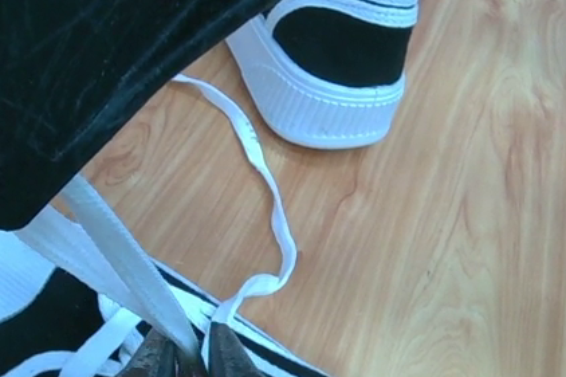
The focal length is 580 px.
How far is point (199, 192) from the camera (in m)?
0.293
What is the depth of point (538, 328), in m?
0.295
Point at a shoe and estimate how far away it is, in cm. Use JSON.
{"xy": [319, 48], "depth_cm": 28.4}
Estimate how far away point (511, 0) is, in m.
0.453
